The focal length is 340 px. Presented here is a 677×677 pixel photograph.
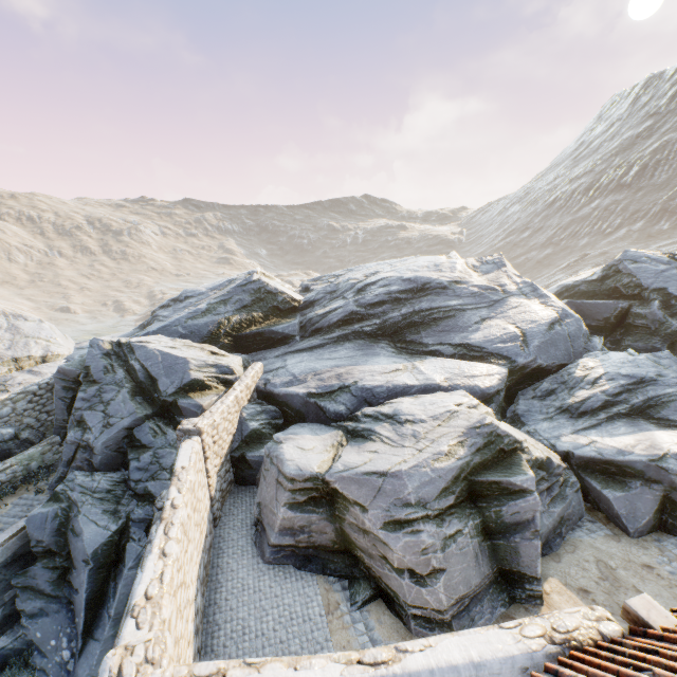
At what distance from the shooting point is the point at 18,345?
58.5 ft

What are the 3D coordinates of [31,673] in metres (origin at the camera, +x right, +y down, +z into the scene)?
(-8.44, 9.20, 9.30)

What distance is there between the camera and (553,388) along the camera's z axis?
42.9 ft

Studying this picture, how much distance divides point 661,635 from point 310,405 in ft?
32.0

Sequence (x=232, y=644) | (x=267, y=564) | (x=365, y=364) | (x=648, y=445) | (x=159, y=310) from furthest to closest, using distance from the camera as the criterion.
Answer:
(x=159, y=310), (x=365, y=364), (x=648, y=445), (x=267, y=564), (x=232, y=644)

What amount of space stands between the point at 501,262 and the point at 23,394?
23416mm

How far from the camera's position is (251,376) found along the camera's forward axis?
542 inches

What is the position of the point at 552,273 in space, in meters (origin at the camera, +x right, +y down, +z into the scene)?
(41.96, -12.74, 66.31)

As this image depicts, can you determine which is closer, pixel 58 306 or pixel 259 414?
pixel 259 414

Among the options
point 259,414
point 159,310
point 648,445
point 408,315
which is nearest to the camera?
point 648,445

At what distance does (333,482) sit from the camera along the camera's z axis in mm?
7973

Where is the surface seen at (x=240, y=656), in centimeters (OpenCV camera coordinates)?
(-193, 628, 669)

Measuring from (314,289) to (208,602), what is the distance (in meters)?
18.4

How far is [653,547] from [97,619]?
48.8 ft

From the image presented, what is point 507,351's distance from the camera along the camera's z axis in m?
13.3

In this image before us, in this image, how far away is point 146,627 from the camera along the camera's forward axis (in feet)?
14.4

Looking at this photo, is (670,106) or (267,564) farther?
(670,106)

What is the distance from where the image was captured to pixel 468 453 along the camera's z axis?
7910mm

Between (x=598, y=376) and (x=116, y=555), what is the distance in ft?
55.8

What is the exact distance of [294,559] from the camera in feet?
28.2

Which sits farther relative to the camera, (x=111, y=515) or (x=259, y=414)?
(x=259, y=414)

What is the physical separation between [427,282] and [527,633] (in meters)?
15.3

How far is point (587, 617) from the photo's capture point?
4.31m
